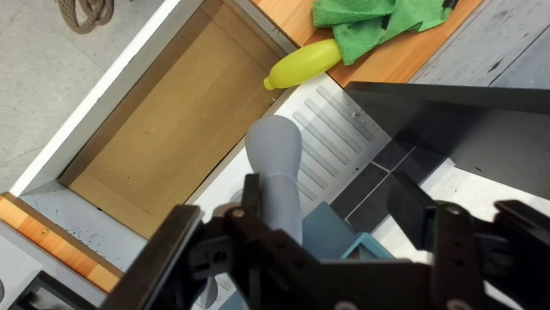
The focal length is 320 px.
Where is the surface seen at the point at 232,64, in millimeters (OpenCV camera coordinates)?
(-57, -122, 425)

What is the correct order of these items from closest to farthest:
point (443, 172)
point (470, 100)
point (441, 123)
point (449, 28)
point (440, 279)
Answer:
1. point (440, 279)
2. point (470, 100)
3. point (441, 123)
4. point (443, 172)
5. point (449, 28)

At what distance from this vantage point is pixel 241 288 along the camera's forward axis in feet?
0.364

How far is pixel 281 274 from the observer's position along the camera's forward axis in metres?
0.082

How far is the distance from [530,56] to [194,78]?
35.1cm

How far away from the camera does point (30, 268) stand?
13.63 inches

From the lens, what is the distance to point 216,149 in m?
0.453

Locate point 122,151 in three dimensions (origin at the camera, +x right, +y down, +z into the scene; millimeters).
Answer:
(-208, -5, 432)

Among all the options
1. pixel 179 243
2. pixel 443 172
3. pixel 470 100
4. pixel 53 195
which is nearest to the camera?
pixel 179 243

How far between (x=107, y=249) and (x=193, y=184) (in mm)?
135

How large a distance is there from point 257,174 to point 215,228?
4.4 cm

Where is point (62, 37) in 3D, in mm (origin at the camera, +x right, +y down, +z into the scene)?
(-569, -315, 849)

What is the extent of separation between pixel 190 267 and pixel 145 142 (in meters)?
0.362

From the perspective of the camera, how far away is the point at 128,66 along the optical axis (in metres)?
0.349

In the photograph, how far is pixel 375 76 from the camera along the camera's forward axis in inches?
13.50

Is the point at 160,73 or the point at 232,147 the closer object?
the point at 160,73

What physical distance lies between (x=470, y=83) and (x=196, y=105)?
32.0 cm

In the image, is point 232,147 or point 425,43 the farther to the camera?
point 232,147

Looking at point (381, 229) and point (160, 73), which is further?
point (160, 73)

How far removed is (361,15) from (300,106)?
0.351ft

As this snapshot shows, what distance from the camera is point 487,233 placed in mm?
116

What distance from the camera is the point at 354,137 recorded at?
357 millimetres

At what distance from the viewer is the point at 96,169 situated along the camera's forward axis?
43.3 cm
